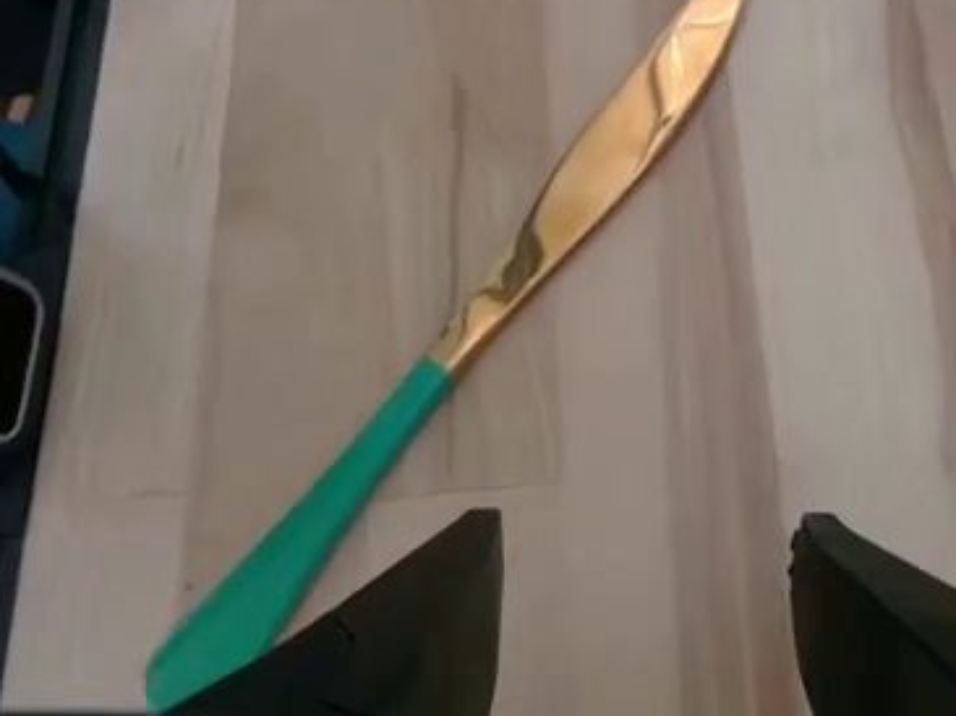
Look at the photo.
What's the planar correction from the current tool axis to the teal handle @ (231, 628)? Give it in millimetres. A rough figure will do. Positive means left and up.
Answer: (+88, -62)
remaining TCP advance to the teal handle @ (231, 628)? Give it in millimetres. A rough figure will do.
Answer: 66
